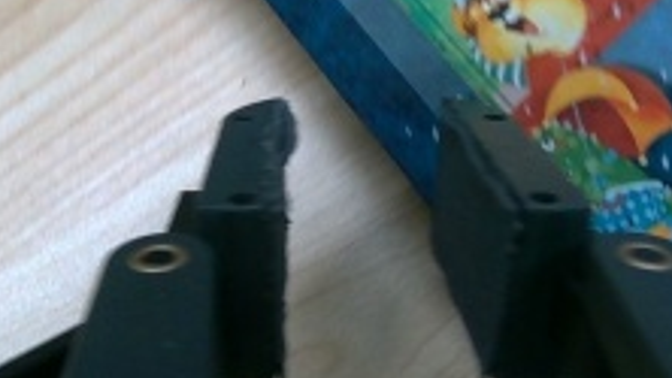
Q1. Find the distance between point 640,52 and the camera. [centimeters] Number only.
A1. 12

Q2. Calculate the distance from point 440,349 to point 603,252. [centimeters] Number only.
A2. 5

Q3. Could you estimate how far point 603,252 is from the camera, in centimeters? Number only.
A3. 7

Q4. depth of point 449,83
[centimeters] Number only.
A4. 13

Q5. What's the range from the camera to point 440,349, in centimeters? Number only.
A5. 12

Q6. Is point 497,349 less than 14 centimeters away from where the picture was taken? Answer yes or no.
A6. Yes

